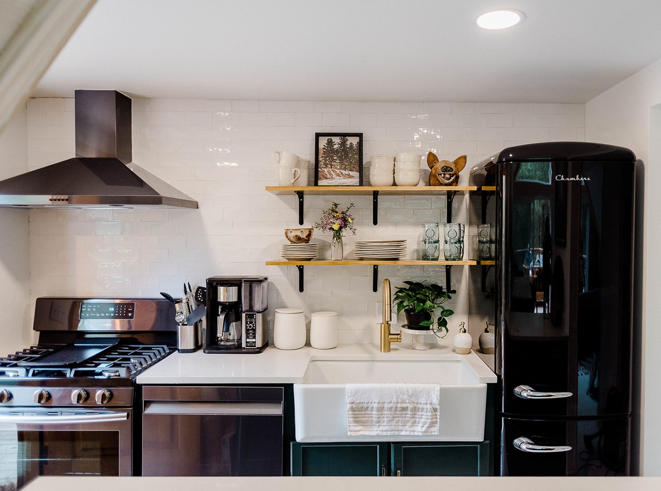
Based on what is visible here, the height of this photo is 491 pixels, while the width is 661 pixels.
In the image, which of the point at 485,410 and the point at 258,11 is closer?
the point at 258,11

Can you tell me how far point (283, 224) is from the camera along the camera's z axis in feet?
9.05

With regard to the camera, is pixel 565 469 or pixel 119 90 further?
pixel 119 90

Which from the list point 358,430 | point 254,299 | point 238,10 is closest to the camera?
point 238,10

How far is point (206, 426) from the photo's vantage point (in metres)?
2.08

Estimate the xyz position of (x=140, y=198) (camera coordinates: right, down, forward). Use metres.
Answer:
(-0.90, -0.22, 2.21)

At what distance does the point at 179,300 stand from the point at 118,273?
427mm

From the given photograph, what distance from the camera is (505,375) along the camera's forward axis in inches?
83.7

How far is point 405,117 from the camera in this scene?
274 cm

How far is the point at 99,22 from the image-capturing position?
173 centimetres

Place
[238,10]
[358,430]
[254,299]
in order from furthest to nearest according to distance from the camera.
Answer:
[254,299], [358,430], [238,10]

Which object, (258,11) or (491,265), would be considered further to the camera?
(491,265)

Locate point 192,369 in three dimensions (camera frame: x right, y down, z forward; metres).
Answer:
(-0.66, 0.59, 2.22)

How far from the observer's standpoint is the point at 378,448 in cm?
209

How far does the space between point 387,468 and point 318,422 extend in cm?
39

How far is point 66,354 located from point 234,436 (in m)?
1.03

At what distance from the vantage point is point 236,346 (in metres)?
2.57

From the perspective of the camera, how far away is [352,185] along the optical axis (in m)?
2.59

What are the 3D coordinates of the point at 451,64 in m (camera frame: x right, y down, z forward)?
(0.55, -0.83, 2.13)

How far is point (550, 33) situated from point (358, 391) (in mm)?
1640

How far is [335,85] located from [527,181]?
1.08 meters

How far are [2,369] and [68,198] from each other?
83 cm

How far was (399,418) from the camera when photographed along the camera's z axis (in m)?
2.05
